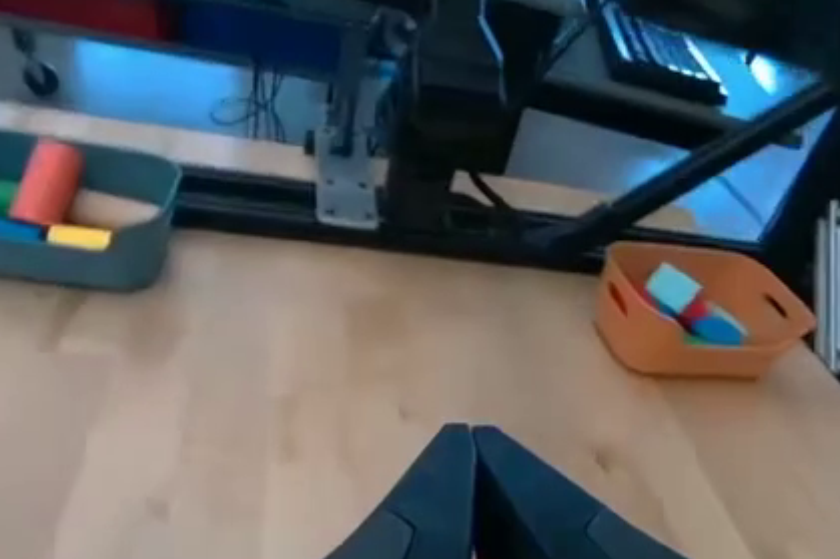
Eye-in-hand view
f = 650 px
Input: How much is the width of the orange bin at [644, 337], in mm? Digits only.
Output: 168
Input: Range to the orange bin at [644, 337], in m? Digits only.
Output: 0.480
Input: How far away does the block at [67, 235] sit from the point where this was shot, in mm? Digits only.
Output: 422
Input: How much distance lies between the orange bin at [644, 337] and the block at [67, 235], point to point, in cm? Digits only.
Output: 40.7
